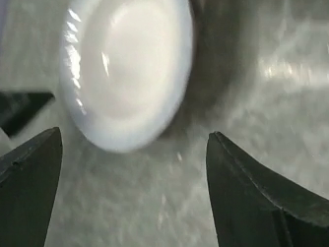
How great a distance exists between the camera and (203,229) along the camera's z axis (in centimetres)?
37.5

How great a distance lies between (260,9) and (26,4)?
0.485 metres

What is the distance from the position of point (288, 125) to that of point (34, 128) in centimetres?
44.1

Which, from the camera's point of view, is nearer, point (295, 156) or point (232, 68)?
point (295, 156)

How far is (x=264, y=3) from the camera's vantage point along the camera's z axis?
13.12 inches

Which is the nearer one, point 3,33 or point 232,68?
point 232,68

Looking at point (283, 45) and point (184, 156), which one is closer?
point (283, 45)

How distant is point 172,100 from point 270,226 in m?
0.268

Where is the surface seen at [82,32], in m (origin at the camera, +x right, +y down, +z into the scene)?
(-0.097, -0.107, 0.447)

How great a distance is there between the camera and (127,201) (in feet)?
1.489

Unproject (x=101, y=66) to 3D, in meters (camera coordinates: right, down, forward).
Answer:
(-0.075, -0.068, 0.456)

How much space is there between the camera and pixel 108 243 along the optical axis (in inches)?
18.73

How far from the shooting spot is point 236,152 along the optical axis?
119 mm

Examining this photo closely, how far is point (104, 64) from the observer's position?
1.491 feet

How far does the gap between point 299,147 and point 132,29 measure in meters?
0.219

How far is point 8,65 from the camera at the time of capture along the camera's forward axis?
2.348 ft

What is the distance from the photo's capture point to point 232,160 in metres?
0.111
